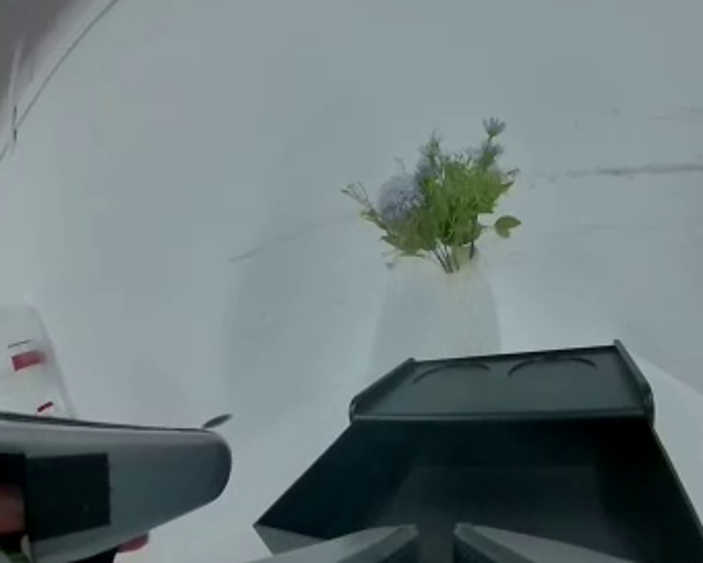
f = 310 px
Q1. Is a black box visible?
A1. yes

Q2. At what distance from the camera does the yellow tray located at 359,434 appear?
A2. not visible

